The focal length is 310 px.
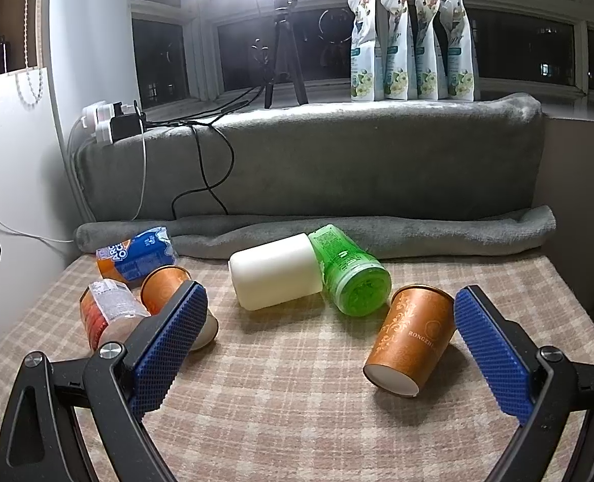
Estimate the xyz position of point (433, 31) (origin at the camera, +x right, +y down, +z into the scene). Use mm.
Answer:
(228, -354, 408)

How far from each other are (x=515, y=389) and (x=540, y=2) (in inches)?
54.96

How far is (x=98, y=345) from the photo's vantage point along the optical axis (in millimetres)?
239

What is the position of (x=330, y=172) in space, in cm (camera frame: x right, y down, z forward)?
(4.5, -9.3, 41.8)

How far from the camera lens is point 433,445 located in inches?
7.34

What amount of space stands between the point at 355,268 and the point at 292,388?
13.2 centimetres

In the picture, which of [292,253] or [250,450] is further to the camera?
[292,253]

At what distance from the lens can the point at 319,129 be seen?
0.390 meters

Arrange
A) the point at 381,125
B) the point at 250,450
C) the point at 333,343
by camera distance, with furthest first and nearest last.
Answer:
1. the point at 381,125
2. the point at 333,343
3. the point at 250,450

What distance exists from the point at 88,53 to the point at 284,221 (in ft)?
2.027

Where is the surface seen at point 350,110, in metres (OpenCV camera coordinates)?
(0.068, -0.170, 0.380)

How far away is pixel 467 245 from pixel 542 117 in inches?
8.46

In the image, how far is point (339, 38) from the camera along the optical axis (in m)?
0.961

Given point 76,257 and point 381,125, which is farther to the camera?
point 76,257

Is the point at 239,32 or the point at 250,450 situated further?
the point at 239,32

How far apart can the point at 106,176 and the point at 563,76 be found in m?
1.570

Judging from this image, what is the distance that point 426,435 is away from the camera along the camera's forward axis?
197 millimetres

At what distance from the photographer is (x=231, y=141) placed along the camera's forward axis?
0.421 m

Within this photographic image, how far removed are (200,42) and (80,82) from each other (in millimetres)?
633

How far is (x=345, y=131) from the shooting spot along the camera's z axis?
0.384 meters

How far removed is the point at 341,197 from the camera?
433 millimetres

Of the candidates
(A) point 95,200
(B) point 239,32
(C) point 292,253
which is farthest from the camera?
(B) point 239,32

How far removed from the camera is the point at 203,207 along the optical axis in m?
0.487
